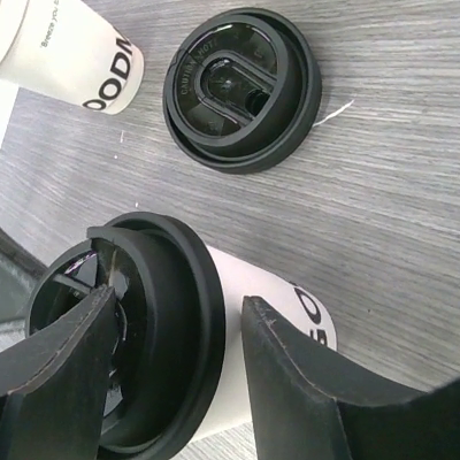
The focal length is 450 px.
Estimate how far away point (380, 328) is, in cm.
20.6
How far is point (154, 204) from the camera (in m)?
0.330
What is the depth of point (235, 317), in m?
0.148
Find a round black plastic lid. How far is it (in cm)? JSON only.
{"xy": [244, 82], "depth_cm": 23.8}
